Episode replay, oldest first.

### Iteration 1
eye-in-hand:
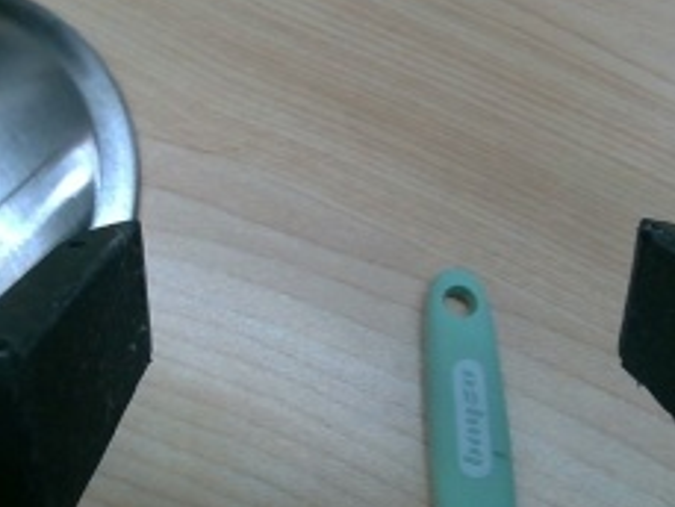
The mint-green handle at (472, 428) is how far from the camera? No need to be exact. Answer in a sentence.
The camera depth at the mint-green handle at (472, 428) is 139 mm.

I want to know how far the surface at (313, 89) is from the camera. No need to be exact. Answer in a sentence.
From where the picture was taken, the surface at (313, 89) is about 175 mm away.

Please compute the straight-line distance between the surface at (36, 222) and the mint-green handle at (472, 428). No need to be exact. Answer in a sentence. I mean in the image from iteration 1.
The surface at (36, 222) and the mint-green handle at (472, 428) are 114 mm apart.

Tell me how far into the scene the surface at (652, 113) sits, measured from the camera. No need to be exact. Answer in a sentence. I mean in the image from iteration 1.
Along the camera's viewing axis, the surface at (652, 113) is 179 mm out.


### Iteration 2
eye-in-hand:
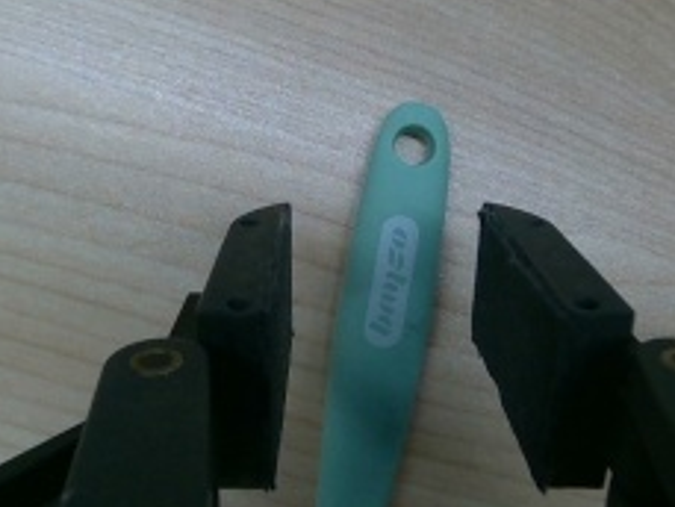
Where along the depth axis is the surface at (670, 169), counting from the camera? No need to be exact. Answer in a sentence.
The z-distance from the camera to the surface at (670, 169) is 129 mm.

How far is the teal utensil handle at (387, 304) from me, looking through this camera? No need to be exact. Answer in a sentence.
The range from the camera to the teal utensil handle at (387, 304) is 121 mm.

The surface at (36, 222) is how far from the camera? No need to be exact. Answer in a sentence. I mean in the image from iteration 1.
The distance from the camera to the surface at (36, 222) is 157 mm.


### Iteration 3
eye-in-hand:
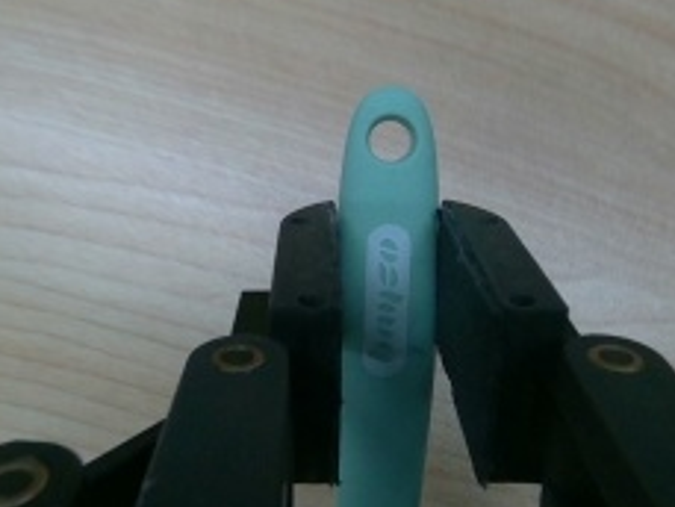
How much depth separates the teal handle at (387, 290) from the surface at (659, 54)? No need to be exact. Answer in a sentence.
From the viewpoint, the surface at (659, 54) is farther than the teal handle at (387, 290) by approximately 56 mm.

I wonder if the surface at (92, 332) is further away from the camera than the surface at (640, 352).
Yep

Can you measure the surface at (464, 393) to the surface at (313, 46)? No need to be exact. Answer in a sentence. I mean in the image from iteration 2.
The Euclidean distance from the surface at (464, 393) to the surface at (313, 46) measures 76 mm.

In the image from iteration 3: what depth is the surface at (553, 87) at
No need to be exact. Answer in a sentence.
Along the camera's viewing axis, the surface at (553, 87) is 156 mm out.


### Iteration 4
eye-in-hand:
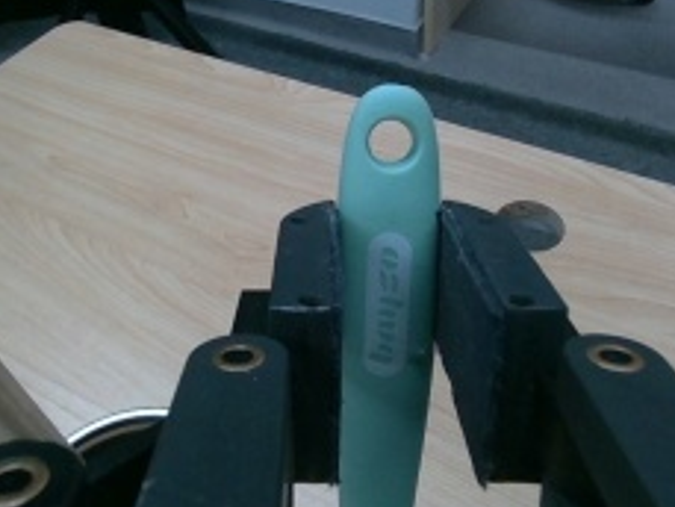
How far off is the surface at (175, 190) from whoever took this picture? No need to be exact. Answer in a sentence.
The z-distance from the camera to the surface at (175, 190) is 507 mm.

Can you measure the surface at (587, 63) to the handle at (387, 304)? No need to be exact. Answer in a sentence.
The distance from the surface at (587, 63) to the handle at (387, 304) is 1641 mm.

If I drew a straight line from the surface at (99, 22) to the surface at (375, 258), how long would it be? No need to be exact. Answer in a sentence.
A straight line from the surface at (99, 22) to the surface at (375, 258) would be 1751 mm long.


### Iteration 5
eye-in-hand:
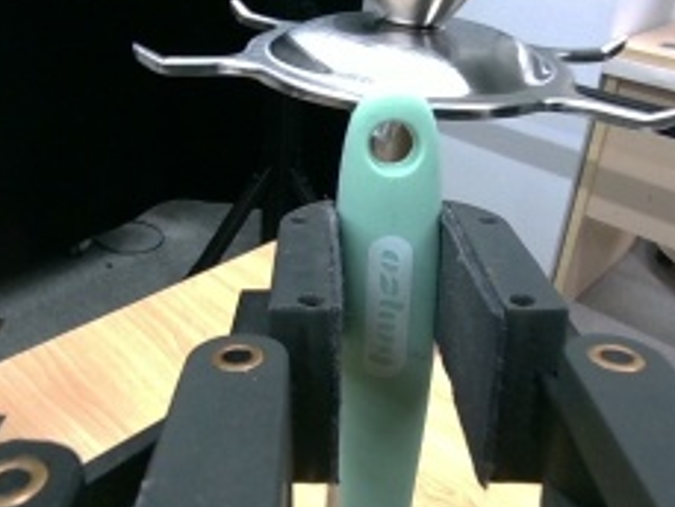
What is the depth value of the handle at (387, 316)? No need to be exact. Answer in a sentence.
The distance between the lens and the handle at (387, 316) is 109 mm.

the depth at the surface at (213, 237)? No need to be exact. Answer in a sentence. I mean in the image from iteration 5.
The camera's distance to the surface at (213, 237) comes out to 1755 mm.

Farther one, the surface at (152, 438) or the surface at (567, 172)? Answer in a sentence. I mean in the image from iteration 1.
Of the surface at (152, 438) and the surface at (567, 172), the more distant from the viewpoint is the surface at (567, 172).


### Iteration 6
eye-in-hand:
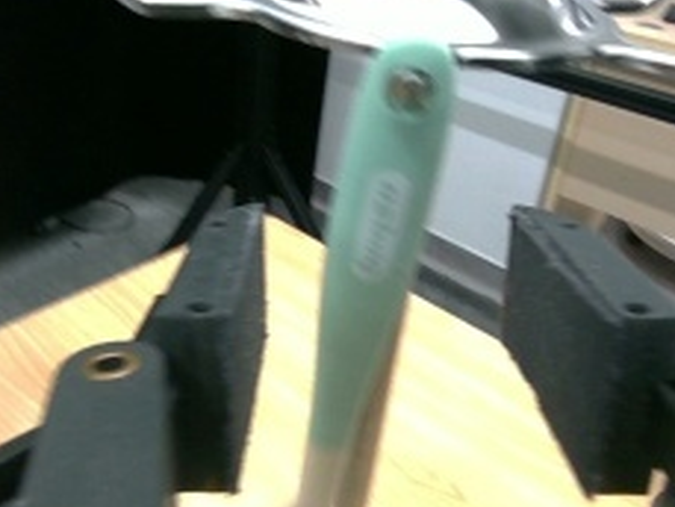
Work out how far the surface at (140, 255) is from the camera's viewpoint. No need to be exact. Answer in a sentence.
In camera coordinates, the surface at (140, 255) has a depth of 1723 mm.

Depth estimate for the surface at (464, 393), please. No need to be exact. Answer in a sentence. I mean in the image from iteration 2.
Along the camera's viewing axis, the surface at (464, 393) is 129 mm out.

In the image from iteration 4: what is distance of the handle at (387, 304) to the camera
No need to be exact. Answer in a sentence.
The handle at (387, 304) is at a depth of 108 mm.

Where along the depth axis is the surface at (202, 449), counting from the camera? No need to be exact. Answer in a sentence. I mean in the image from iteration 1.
The surface at (202, 449) sits 142 mm from the camera.

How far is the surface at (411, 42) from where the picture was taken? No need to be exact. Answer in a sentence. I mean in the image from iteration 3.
Seen from the camera, the surface at (411, 42) lies at a depth of 158 mm.

